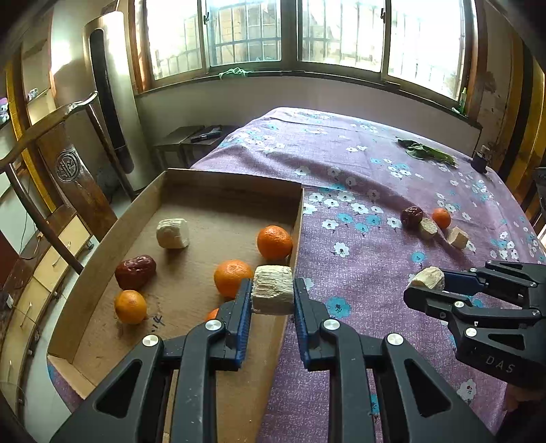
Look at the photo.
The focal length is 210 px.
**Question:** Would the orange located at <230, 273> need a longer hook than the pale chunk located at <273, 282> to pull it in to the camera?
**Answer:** Yes.

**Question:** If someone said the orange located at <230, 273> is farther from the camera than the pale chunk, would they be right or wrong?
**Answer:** Right.

